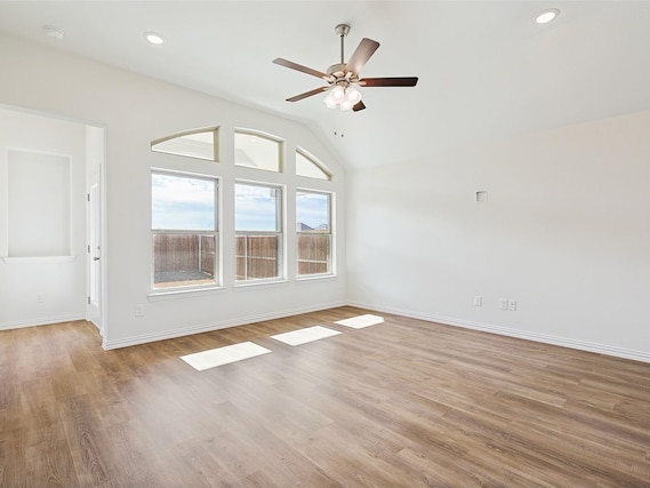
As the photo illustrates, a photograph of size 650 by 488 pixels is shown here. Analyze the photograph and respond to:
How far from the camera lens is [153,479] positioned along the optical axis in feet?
5.95

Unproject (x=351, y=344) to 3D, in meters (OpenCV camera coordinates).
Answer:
(0.32, 1.22, 4.11)

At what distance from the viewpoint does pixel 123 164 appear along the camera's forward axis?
3994 millimetres

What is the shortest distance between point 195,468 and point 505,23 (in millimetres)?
4054

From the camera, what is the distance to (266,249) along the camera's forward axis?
18.3ft

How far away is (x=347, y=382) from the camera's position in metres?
3.04

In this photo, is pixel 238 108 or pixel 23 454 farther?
pixel 238 108

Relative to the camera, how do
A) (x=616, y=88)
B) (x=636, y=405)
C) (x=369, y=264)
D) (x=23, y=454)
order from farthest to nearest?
1. (x=369, y=264)
2. (x=616, y=88)
3. (x=636, y=405)
4. (x=23, y=454)

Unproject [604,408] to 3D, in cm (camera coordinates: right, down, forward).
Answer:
(211, 124, 254)

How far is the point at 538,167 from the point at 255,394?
164 inches

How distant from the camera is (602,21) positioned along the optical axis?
283cm

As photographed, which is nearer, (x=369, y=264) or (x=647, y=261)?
(x=647, y=261)

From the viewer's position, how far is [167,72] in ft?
13.1

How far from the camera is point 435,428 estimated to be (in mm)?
2286

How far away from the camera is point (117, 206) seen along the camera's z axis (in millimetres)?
3956

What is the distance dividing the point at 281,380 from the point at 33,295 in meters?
4.41

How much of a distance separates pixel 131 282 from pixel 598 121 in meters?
5.67

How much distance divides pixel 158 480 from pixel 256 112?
15.3 ft

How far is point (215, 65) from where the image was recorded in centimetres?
383

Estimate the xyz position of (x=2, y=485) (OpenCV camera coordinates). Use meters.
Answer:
(-1.67, 1.25, 1.78)

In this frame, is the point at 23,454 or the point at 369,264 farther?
the point at 369,264

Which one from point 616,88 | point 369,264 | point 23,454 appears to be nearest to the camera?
point 23,454

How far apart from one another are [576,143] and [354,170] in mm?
3423
